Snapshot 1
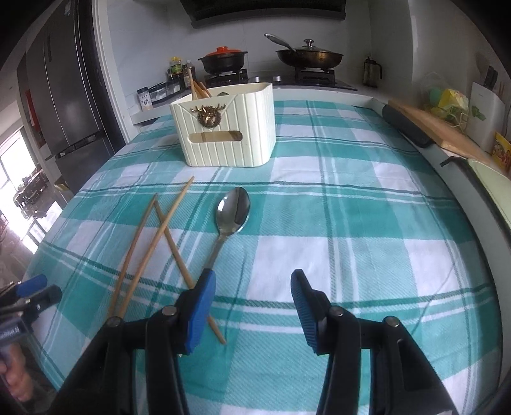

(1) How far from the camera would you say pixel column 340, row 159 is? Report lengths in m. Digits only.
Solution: 0.311
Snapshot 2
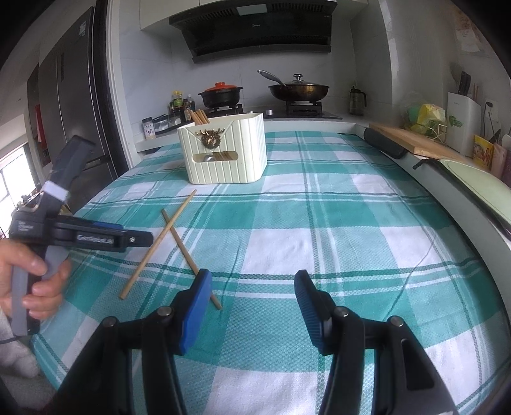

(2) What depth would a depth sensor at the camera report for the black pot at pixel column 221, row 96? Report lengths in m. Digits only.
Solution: 0.869
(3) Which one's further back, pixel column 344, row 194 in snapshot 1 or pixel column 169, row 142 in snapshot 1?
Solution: pixel column 169, row 142 in snapshot 1
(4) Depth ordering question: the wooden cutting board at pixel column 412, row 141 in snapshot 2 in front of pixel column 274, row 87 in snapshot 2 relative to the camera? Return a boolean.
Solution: true
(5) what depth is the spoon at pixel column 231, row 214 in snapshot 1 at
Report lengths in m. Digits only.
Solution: 0.228
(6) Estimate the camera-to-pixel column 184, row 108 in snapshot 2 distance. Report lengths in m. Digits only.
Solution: 1.110
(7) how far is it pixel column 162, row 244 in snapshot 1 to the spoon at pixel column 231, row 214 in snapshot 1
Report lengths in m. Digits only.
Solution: 0.095
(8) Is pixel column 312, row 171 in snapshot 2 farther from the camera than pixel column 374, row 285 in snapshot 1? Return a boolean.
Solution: true
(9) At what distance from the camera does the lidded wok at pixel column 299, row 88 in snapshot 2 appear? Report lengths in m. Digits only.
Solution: 0.747
